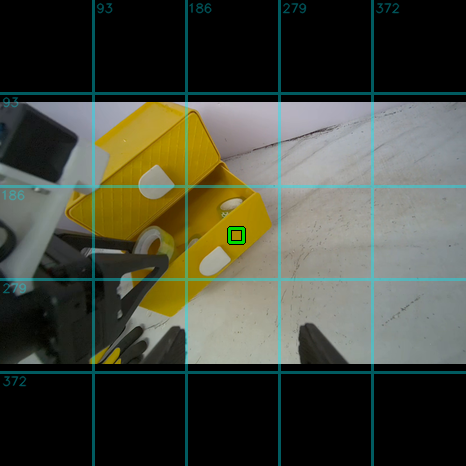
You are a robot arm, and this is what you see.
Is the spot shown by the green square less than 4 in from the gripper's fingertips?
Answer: No.
